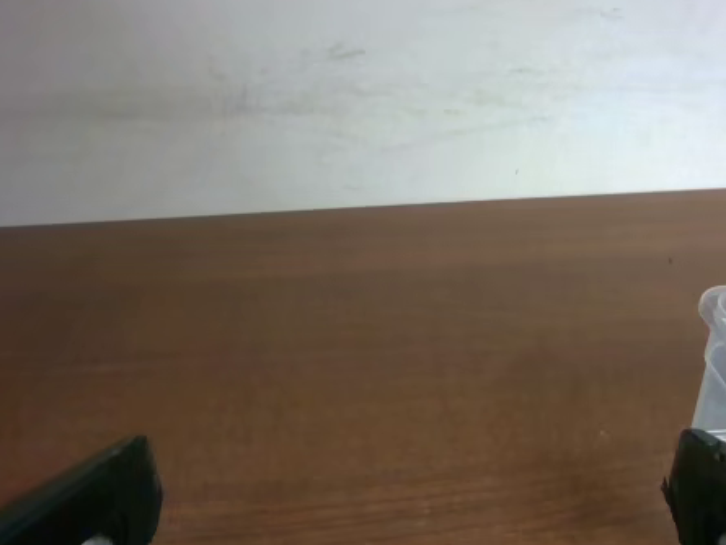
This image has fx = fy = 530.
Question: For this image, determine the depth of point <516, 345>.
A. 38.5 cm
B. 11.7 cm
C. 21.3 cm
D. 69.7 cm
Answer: A

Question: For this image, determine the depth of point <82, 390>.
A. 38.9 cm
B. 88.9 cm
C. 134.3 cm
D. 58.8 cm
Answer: A

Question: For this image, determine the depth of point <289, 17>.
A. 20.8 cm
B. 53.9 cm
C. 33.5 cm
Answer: B

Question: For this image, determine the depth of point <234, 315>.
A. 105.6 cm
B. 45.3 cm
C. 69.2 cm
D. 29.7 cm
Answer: B

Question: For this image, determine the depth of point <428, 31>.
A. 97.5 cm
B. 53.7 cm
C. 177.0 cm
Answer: B

